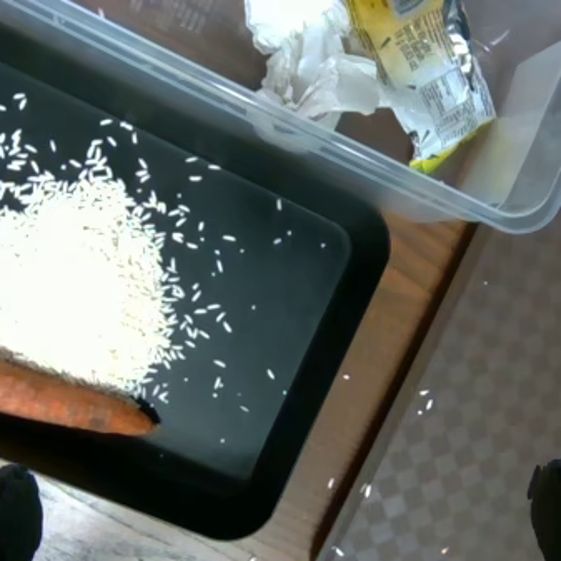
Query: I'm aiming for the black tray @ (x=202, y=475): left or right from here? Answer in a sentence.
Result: To bring the tool in line with the black tray, nudge it left.
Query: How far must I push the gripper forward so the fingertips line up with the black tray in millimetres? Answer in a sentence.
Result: The along-axis distance from the fingertips to the black tray works out to 159 mm.
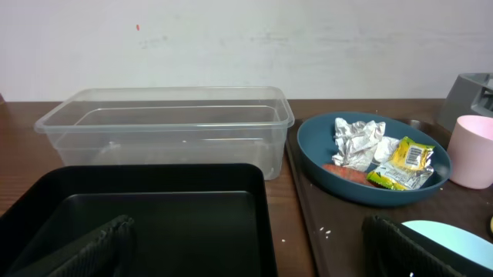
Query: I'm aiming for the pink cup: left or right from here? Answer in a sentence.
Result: To bring the tool in line with the pink cup, nudge it right.
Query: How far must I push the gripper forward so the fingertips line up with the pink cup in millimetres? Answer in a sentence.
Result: The along-axis distance from the fingertips to the pink cup works out to 210 mm.
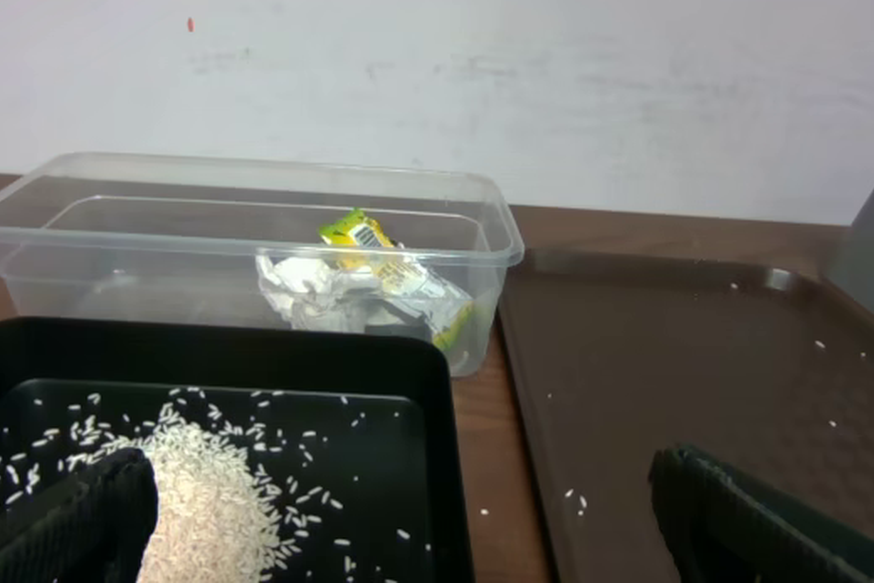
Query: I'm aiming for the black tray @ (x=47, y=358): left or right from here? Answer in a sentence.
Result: To bring the tool in line with the black tray @ (x=47, y=358), nudge it left.
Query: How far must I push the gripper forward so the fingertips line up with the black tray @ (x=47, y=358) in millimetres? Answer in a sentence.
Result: The along-axis distance from the fingertips to the black tray @ (x=47, y=358) works out to 203 mm.
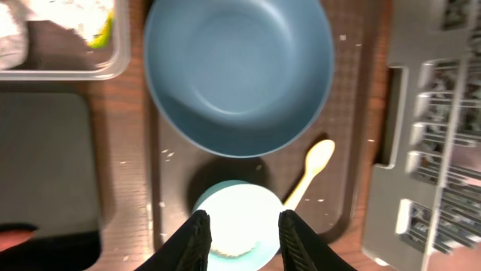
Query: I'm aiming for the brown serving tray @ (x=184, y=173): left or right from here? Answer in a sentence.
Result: To bring the tool in line with the brown serving tray @ (x=184, y=173), nudge it left.
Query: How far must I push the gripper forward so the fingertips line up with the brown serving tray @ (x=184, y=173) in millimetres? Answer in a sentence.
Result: The along-axis distance from the fingertips to the brown serving tray @ (x=184, y=173) works out to 176 mm.
